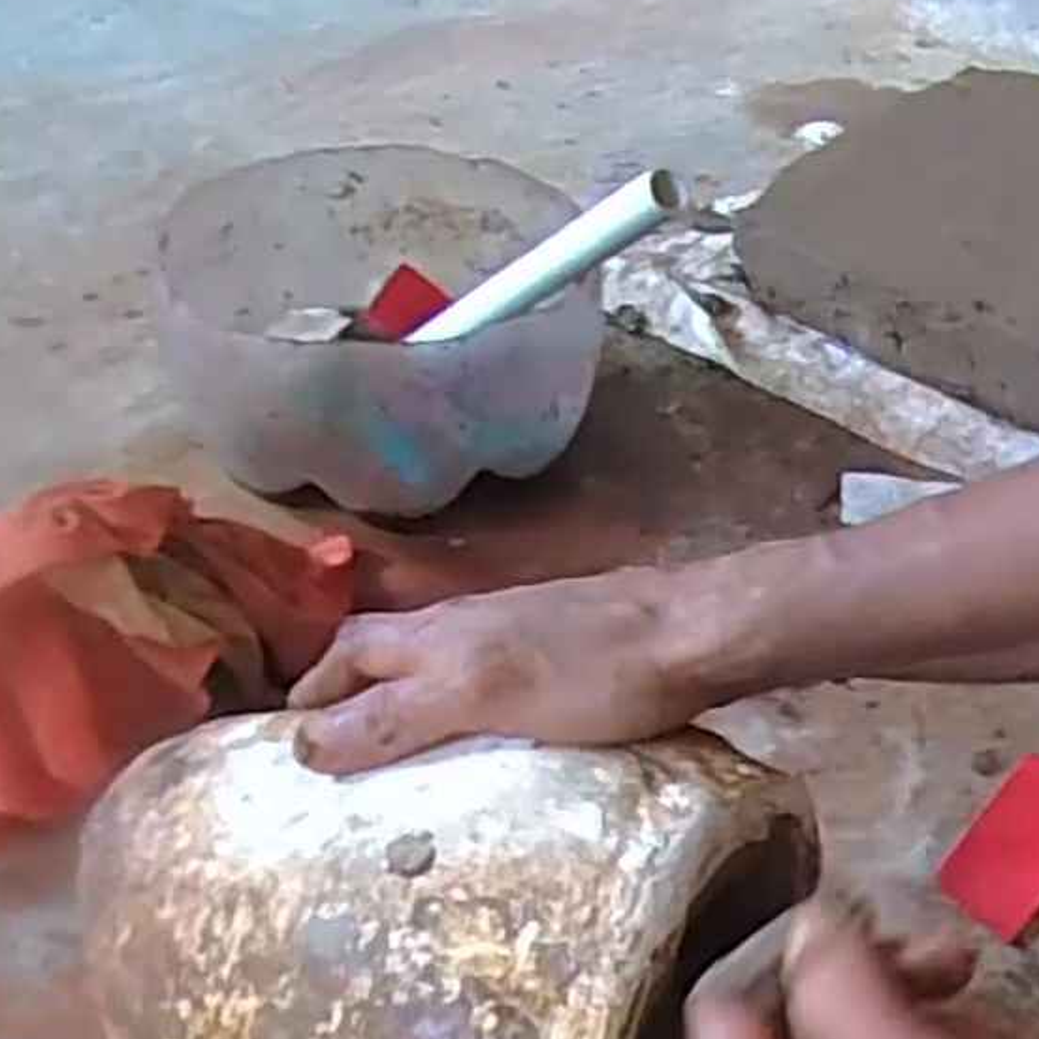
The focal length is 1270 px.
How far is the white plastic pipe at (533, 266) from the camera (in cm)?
69.1
